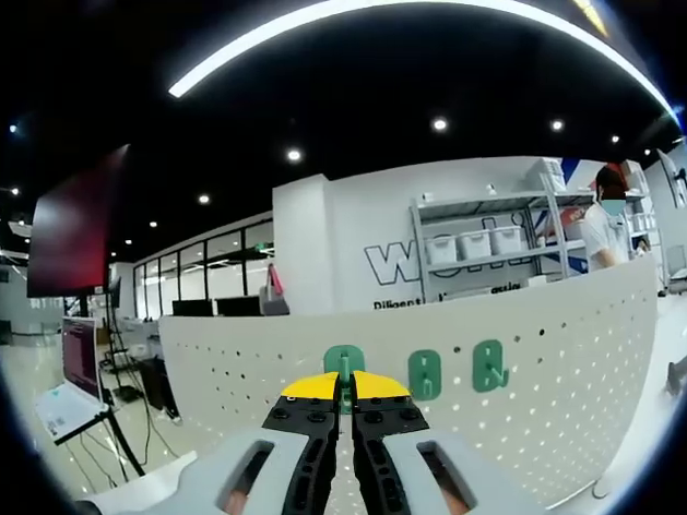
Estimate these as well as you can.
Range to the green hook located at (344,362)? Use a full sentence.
Measured from the camera, the green hook located at (344,362) is 11.9 centimetres away.
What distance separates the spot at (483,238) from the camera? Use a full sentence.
The distance from the camera to the spot at (483,238) is 178.2 centimetres.
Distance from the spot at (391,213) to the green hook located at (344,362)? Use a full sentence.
The distance separating the green hook located at (344,362) and the spot at (391,213) is roughly 264.1 centimetres.
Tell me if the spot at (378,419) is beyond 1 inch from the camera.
Yes
